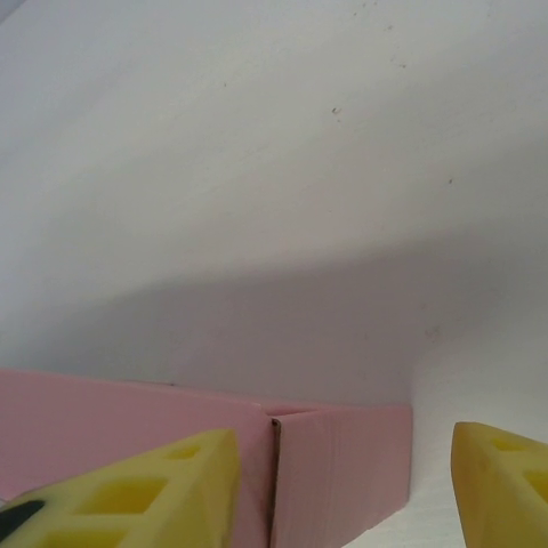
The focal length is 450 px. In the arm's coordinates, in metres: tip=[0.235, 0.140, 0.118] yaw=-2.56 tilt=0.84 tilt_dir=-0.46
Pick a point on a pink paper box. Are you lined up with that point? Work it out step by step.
Pink paper box: at (324, 467)
Spot straight below the gripper: (466, 413)
Gap right in the picture ≈ -0.024 m
Gap up in the picture ≈ -0.011 m
Picture right, in the arm's axes = (cos(yaw), sin(yaw)) = (cos(-2.56), sin(-2.56)) = (-0.836, -0.549)
Picture up, in the arm's axes = (-sin(yaw), cos(yaw)) = (0.549, -0.836)
Move = gap right × picture right + gap up × picture up = -0.024 × (-0.836, -0.549) + (-0.011) × (0.549, -0.836) = (0.014, 0.022) m
Target = tip + move = (0.235, 0.140) + (0.014, 0.022) = (0.249, 0.162) m
Length of the move = √(0.014² + 0.022²) = 0.026 m
Lined up (within 0.02 m)? 0.026 ≥ 0.02, so no
